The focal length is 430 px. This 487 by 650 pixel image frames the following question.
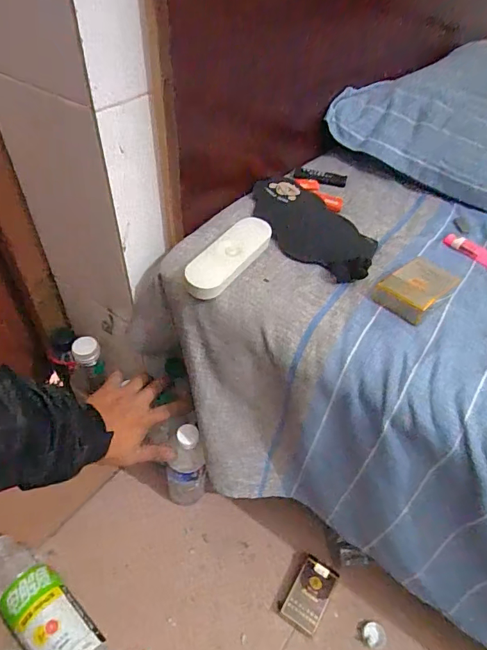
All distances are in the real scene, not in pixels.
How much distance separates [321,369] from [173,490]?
0.44 m

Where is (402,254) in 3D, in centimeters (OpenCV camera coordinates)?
(19.8, -8.7, 54.1)

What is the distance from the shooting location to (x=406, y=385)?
0.41m

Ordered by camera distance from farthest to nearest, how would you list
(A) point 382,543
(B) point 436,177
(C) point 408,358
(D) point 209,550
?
(D) point 209,550 > (B) point 436,177 > (A) point 382,543 > (C) point 408,358

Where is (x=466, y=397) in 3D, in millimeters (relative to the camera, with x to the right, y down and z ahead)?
(204, 66, 397)

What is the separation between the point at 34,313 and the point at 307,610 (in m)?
0.61

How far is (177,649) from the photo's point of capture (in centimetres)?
60.6

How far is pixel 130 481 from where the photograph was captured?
754mm

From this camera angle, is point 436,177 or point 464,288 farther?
point 436,177

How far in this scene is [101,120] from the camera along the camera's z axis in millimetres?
414

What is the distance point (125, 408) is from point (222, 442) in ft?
0.47

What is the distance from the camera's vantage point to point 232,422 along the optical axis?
547 millimetres

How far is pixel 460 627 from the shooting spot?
0.55m

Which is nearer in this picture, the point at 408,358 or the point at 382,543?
the point at 408,358

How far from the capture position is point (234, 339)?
482 mm

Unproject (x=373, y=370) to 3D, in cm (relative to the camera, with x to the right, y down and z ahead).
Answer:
(12.5, 4.4, 41.5)

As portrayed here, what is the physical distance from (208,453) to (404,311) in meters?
0.31

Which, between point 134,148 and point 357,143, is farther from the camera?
point 357,143

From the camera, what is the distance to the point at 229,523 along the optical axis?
0.72 metres

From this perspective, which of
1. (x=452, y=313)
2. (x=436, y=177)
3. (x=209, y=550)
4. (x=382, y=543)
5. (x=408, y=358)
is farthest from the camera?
(x=209, y=550)

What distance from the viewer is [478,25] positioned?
2.760 ft

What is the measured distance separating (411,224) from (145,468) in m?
0.58

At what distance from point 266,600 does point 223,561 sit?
0.08 metres
